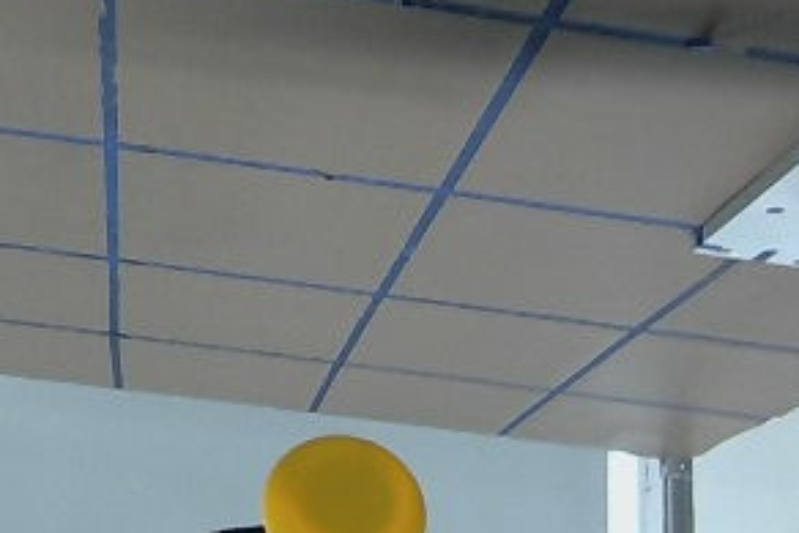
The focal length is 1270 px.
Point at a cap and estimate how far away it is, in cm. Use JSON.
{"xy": [343, 512], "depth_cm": 36.5}
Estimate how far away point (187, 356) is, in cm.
138.0
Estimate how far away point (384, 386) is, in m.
1.417
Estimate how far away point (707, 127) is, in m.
0.786
